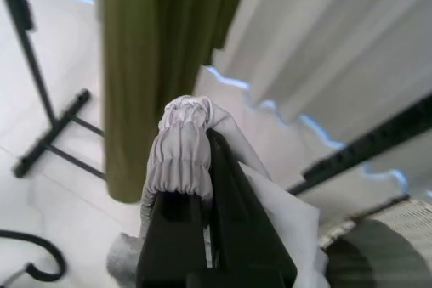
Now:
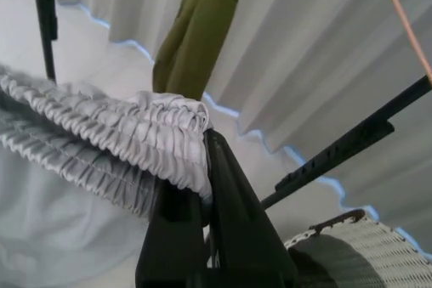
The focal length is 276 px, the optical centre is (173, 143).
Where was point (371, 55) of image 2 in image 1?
[403, 3]
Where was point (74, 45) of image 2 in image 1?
[59, 28]
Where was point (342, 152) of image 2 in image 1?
[392, 137]
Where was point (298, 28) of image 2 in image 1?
out of view
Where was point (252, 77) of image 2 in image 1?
[260, 43]
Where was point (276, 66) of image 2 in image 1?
[288, 28]
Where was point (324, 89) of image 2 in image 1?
[344, 49]
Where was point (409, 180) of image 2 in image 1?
out of view
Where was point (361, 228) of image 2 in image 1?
[402, 209]
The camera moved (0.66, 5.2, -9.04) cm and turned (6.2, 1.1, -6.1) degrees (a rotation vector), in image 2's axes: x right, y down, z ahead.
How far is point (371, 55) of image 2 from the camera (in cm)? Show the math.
In image 1: (403, 3)
Lens distortion: small
With the camera's turn undone = (403, 3) rotated by (-6.2, -1.1, 6.1) degrees = (396, 64)
Disparity in x = 396 - 371 = 25 px
Pixels from centre = 396 - 173 = 223 px
Depth = (focal length · move right - pixels from centre · move ahead) / disparity = (276 · 0.66 - 223 · (-9.04)) / 25 = (182.16 - (-2015.92)) / 25 = 2198.08 / 25 = 87.9 cm
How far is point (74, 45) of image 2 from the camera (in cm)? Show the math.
In image 1: (59, 28)
Lens distortion: small
With the camera's turn undone = (59, 28) rotated by (-6.2, -1.1, 6.1) degrees = (68, 50)
Disparity in x = 68 - 74 = -6 px, too small to triangulate
Depth ≈ 135.3 cm
